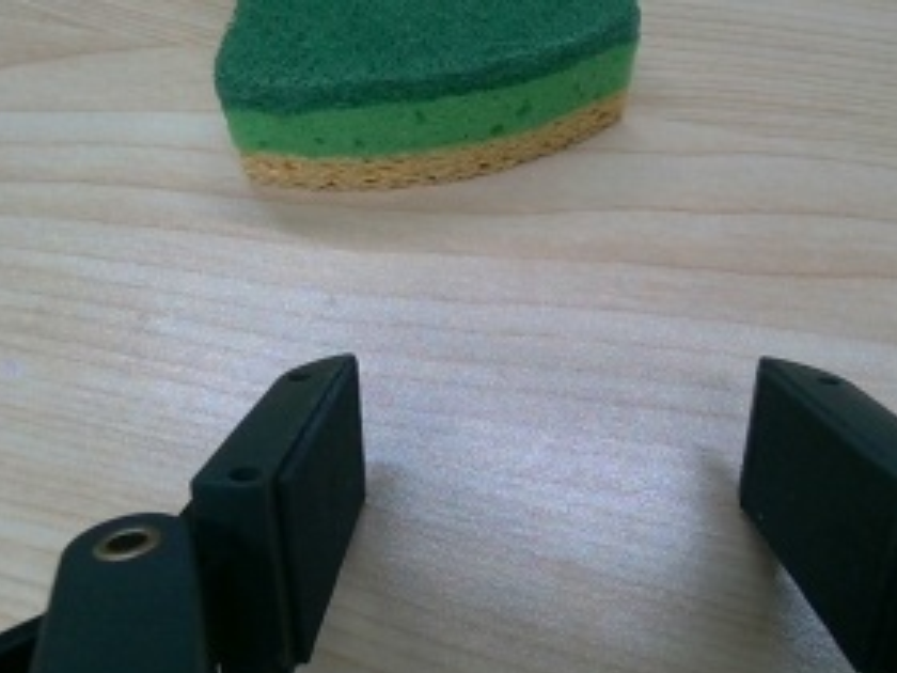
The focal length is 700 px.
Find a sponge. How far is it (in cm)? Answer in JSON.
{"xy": [382, 94], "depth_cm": 11.7}
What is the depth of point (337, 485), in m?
0.085
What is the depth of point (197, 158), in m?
0.143
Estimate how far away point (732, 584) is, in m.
0.104
